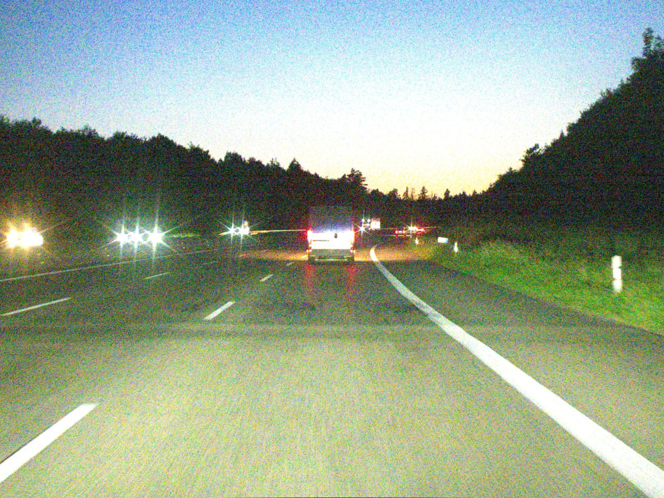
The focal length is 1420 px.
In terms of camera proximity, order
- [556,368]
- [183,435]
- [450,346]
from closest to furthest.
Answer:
[183,435] < [556,368] < [450,346]

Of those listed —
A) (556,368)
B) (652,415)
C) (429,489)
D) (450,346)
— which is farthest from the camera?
(450,346)

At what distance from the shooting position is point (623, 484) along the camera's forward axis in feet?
27.6

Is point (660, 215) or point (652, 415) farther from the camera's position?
point (660, 215)

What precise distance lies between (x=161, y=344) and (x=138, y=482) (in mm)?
9126

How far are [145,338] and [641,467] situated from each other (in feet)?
33.0

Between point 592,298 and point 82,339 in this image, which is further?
point 592,298

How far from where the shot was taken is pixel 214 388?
13.0 metres

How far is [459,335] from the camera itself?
1930 cm

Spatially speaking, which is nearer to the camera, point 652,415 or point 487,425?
point 487,425

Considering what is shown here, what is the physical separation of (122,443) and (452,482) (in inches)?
97.5

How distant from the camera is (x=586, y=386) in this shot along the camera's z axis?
13.5 meters

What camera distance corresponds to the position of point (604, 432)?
1043 cm

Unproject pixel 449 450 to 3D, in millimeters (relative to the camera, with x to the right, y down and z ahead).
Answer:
(783, 1339, 9513)

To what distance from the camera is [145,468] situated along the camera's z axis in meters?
8.77

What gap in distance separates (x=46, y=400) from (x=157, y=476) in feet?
12.4

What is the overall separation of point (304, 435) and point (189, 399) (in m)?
2.37

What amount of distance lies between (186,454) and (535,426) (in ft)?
9.23

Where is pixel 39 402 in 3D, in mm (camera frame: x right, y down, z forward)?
(-2423, 1259, 11769)

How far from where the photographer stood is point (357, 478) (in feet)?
27.9

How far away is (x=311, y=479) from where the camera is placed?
8.42m

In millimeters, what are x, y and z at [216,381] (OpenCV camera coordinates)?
(-1090, 1245, 13478)

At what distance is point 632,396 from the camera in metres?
12.6
